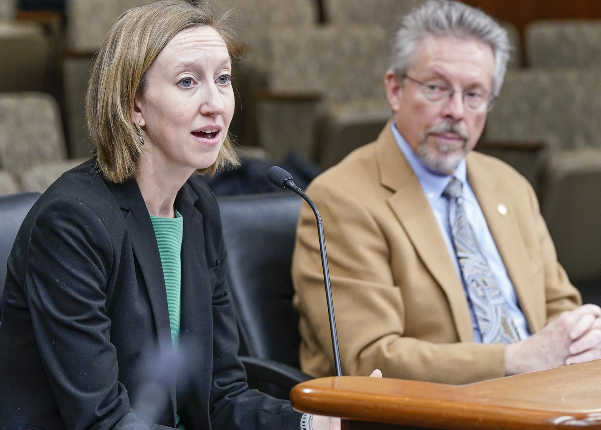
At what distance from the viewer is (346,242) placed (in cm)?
336

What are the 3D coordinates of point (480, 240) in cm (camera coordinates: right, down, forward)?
(34, 5, 362)

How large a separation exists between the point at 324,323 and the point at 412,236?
0.22 meters

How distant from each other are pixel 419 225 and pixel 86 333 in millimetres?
1330

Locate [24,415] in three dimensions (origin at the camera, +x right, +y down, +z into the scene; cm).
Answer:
(-34, 25, 235)

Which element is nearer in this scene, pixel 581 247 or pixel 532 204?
pixel 532 204

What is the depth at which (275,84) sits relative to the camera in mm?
8013

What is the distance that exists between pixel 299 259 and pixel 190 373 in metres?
0.97

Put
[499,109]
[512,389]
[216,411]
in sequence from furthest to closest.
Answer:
[499,109], [216,411], [512,389]

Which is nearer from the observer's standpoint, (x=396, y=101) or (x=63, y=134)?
(x=396, y=101)

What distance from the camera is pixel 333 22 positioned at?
31.5 feet

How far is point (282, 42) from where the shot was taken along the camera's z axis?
806cm

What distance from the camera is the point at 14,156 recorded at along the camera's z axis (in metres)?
6.30

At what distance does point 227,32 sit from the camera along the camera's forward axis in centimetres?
264

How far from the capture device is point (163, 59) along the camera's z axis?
241 cm

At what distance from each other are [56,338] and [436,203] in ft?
4.96

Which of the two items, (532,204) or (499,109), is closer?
(532,204)

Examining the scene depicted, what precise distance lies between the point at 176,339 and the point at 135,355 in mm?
153

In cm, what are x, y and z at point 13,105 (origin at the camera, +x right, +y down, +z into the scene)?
(-96, -37, 638)

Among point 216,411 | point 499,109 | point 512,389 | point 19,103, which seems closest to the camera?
point 512,389

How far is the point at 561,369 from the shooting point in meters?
1.81

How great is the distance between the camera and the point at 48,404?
7.62ft

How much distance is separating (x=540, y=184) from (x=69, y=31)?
7.24 feet
